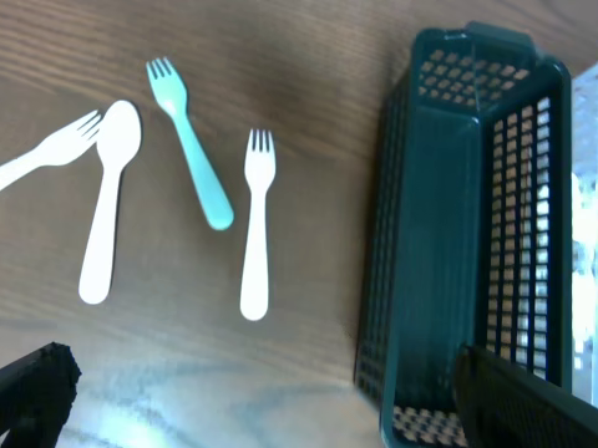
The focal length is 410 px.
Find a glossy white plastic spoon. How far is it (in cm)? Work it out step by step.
Position in the image: (116, 138)
Opposite edges: (84, 301), (126, 102)
Apparent span = √((126 − 84)² + (301 − 102)²) = 203 px
Physical span ≈ 16.4 cm
Distance = focal length × physical span / apparent span = 410 × 16.4 / 203 = 33.1 cm
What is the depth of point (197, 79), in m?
0.353
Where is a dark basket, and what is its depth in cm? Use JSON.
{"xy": [469, 274], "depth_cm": 35.5}
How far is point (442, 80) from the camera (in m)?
0.336
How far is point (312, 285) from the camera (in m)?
0.337
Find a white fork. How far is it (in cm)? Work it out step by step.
Position in the image: (261, 154)
Opposite edges: (255, 320), (260, 131)
Apparent span = √((260 − 255)² + (320 − 131)²) = 189 px
Physical span ≈ 16.0 cm
Distance = focal length × physical span / apparent span = 410 × 16.0 / 189 = 34.7 cm
